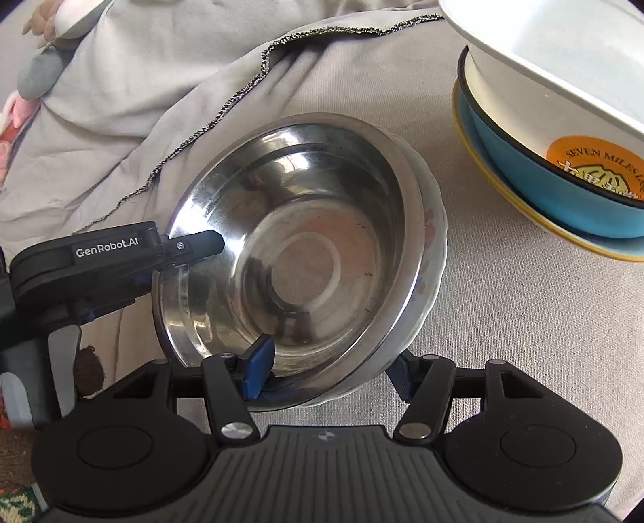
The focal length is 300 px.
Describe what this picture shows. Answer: A black robot gripper is at a shiny metal bowl resting on another bowl on pale grey fabric, with a stack of enamel-style bowls to the right and soft toys at the left edge.
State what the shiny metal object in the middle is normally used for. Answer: It is a bowl, normally used for holding or mixing food.
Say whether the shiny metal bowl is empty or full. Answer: empty
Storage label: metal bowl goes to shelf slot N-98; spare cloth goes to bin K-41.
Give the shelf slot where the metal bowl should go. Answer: N-98
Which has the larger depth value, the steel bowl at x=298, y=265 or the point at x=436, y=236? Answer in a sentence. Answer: The steel bowl is the more distant one.
